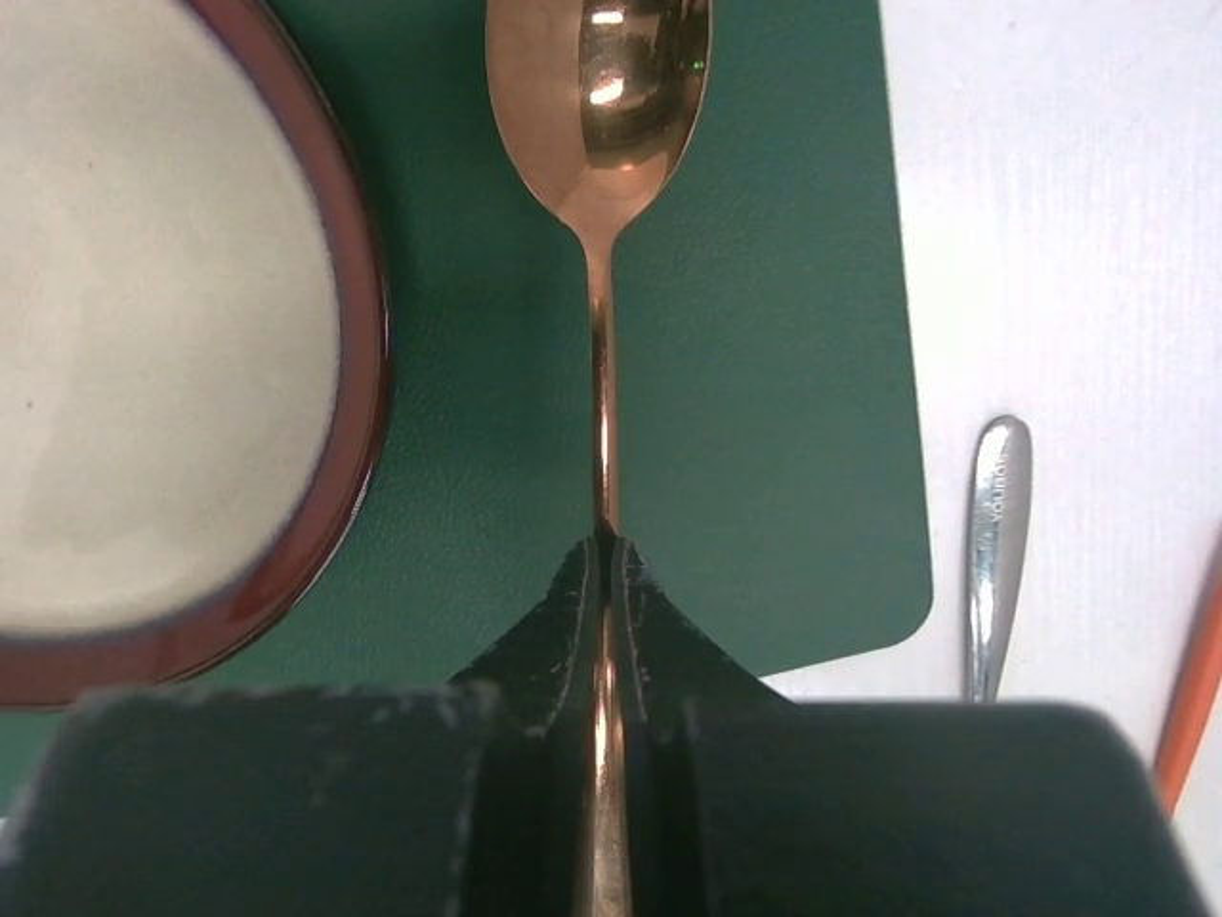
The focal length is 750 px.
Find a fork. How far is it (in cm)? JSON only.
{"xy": [991, 554], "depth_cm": 20.5}
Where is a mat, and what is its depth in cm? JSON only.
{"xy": [783, 383], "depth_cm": 19.1}
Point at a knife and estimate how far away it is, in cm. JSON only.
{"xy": [1196, 669], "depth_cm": 21.6}
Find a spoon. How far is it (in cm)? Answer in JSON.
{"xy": [598, 77], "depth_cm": 11.4}
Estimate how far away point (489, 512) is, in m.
0.197
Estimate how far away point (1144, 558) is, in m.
0.208
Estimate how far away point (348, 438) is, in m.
0.177
